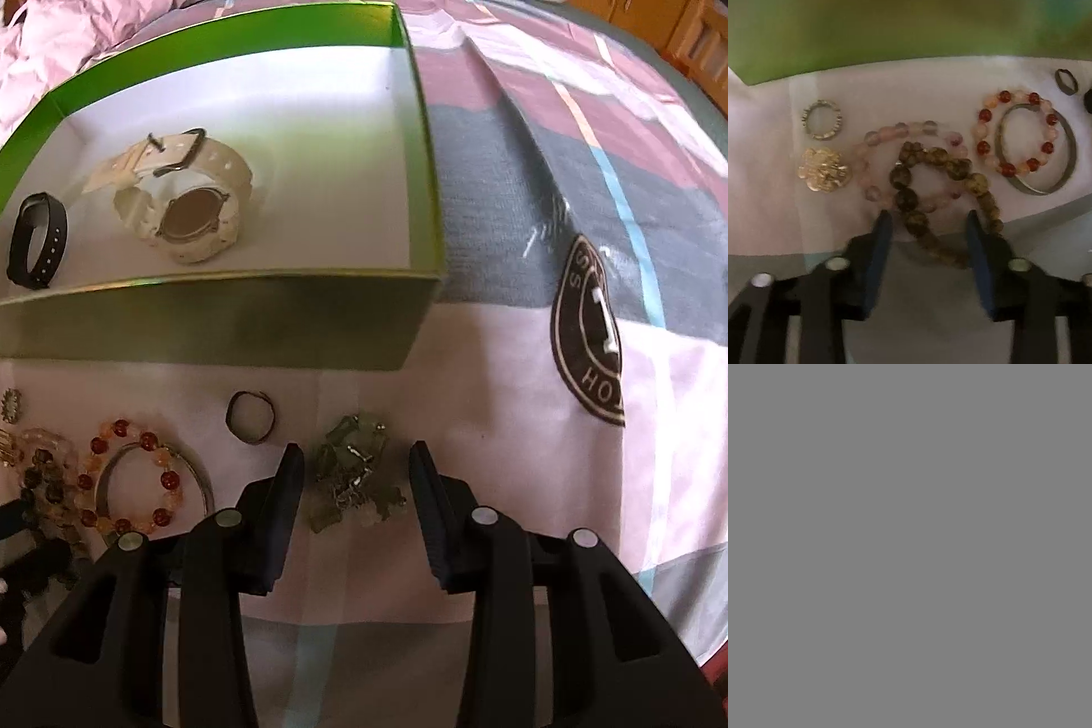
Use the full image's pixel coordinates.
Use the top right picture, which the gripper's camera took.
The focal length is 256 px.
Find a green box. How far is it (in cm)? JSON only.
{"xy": [919, 17], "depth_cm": 10.5}
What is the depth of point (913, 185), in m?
0.129
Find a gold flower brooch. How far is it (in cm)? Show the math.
Position in the image: (824, 170)
Opposite edges: (824, 192), (825, 148)
Size in pixels = sqrt((825 - 824)^2 + (192 - 148)^2) = 44 px
Physical size: about 2.2 cm
Distance = focal length * physical size / size in pixels = 256 * 2.2 / 44 = 12.8 cm
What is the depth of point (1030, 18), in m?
0.115
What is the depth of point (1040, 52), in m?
0.156
